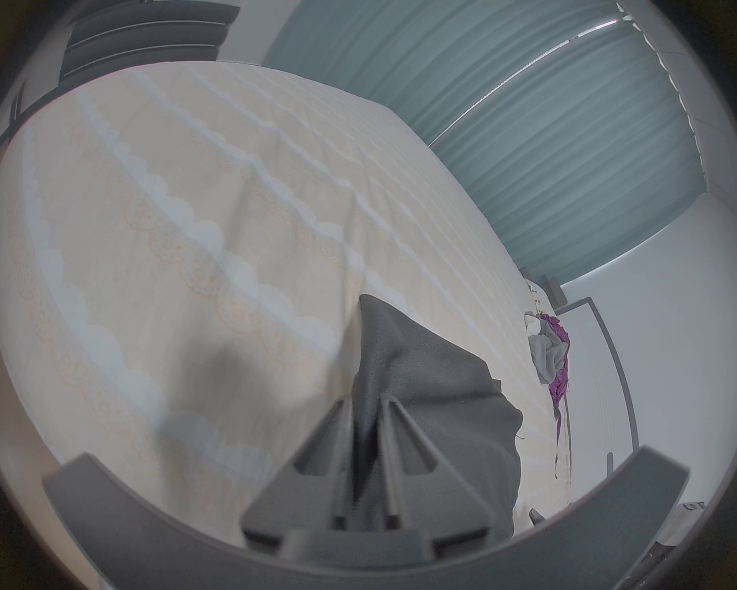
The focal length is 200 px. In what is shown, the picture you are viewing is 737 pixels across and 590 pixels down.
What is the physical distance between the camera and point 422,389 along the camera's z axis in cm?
13.3

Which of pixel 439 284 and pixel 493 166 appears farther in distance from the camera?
pixel 493 166

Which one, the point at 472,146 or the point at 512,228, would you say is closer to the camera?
the point at 472,146

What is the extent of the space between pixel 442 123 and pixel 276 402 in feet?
5.39

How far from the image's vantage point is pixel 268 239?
0.12m

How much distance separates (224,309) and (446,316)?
215 millimetres

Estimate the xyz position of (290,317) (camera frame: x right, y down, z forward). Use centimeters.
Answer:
(-4.4, 1.3, 11.0)

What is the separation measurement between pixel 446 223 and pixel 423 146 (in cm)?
72.8

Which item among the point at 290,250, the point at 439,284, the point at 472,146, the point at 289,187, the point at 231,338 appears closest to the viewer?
the point at 231,338

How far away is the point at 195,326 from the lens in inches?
2.93

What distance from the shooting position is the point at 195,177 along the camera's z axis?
0.311ft

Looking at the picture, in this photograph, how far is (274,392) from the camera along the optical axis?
0.09 m

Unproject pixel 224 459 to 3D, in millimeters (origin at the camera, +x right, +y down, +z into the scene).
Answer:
(-62, 71, 60)

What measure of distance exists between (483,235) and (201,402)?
87.0 cm

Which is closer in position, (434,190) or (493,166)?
(434,190)

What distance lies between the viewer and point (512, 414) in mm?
206

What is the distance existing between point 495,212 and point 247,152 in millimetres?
1693

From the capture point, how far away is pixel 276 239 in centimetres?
12.3

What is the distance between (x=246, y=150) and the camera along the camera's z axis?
0.432ft

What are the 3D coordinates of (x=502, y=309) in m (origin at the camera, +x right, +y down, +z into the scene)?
(0.318, 0.035, 0.426)

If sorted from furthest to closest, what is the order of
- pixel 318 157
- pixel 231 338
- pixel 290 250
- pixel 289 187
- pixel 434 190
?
pixel 434 190 > pixel 318 157 > pixel 289 187 > pixel 290 250 > pixel 231 338

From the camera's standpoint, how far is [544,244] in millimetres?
1322

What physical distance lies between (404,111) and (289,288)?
1.61 meters
